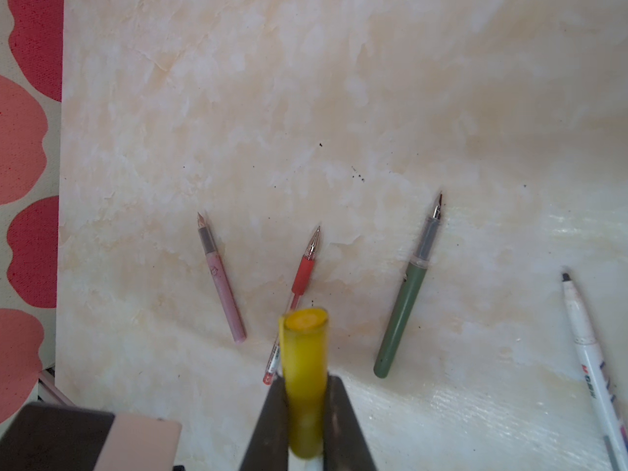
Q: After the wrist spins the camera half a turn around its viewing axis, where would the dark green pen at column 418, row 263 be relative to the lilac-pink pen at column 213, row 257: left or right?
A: Left
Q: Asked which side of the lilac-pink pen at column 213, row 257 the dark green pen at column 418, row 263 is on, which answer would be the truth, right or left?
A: Right
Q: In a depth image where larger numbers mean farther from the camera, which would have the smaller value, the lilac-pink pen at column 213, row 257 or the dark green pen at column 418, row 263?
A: The dark green pen
